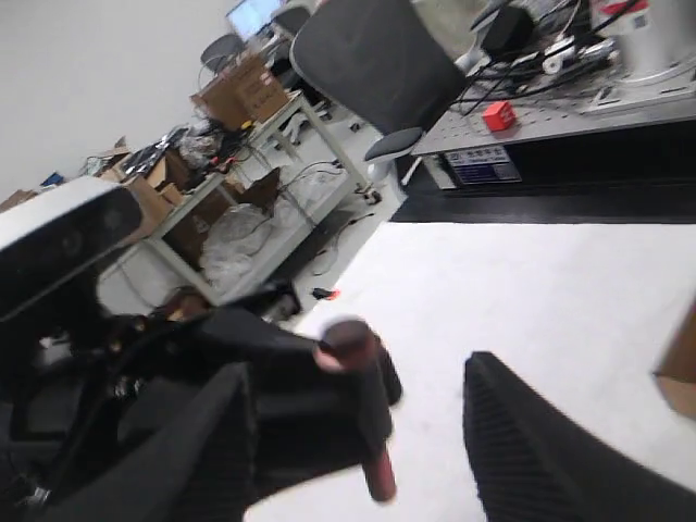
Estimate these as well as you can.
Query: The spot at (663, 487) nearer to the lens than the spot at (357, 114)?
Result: Yep
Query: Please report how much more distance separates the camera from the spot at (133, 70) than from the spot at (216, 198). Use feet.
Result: 2.8
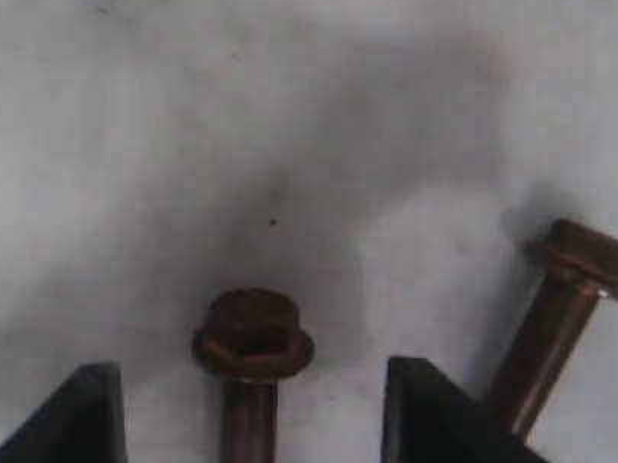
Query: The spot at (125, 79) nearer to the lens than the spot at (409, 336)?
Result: Yep
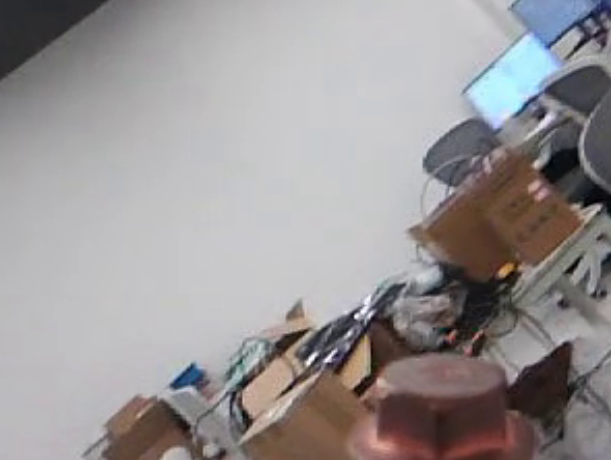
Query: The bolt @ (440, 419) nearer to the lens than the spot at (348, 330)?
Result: Yep
